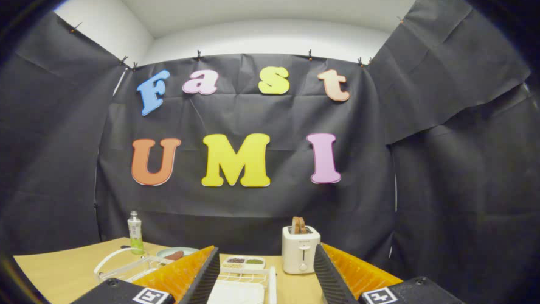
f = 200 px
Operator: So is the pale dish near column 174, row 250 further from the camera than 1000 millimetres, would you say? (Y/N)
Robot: N
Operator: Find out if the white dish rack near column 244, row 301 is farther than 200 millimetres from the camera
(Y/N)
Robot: Y
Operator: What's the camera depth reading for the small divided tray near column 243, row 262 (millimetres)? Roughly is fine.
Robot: The image puts the small divided tray near column 243, row 262 at a depth of 641 millimetres.
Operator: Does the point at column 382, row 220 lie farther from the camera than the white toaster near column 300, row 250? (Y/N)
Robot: Y
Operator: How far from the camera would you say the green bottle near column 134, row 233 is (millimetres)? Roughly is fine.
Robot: The green bottle near column 134, row 233 sits 578 millimetres from the camera.
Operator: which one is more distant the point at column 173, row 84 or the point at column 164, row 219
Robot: Out of the point at column 173, row 84 and the point at column 164, row 219, the one further from the camera is the point at column 173, row 84.
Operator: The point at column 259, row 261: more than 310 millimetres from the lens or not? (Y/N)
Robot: Y
